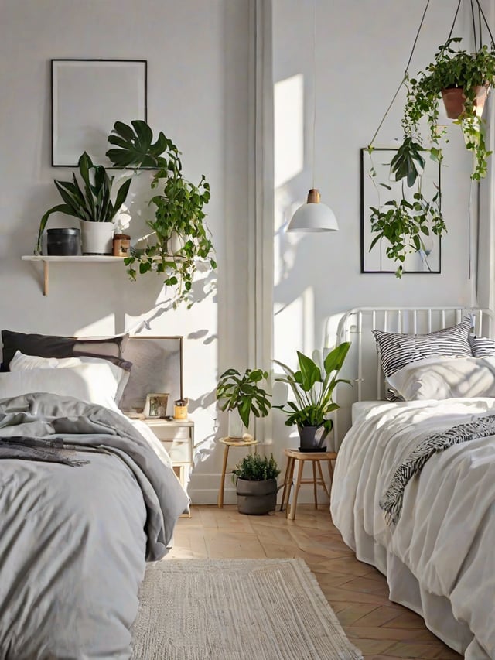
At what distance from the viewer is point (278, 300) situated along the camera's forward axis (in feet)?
15.0

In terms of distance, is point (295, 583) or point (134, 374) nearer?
point (295, 583)

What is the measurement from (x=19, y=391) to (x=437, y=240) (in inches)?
104

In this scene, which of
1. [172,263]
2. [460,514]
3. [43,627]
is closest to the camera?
[43,627]

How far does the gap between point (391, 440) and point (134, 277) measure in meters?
1.93

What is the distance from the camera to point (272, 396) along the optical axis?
4535 millimetres

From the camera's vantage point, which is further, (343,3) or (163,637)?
(343,3)

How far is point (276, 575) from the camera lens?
326 centimetres

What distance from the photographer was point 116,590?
7.00ft

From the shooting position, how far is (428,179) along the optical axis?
15.5 ft

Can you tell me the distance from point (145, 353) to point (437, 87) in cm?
234

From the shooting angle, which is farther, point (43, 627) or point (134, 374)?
point (134, 374)

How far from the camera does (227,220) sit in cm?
470

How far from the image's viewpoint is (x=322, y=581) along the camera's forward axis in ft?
10.6

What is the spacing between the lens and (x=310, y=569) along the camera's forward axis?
3.39 meters

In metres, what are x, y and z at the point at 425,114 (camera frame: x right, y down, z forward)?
(1.08, -1.31, 4.64)

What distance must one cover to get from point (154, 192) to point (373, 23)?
5.55 ft

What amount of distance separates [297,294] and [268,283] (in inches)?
7.4

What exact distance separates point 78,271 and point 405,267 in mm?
1999

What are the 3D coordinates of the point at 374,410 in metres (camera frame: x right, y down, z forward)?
(0.63, 0.40, 3.77)

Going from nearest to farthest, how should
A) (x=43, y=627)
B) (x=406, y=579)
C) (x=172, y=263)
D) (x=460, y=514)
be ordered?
(x=43, y=627) < (x=460, y=514) < (x=406, y=579) < (x=172, y=263)

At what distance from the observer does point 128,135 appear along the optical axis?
14.9 ft

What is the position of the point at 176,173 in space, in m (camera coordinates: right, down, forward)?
(-0.42, -0.92, 4.50)
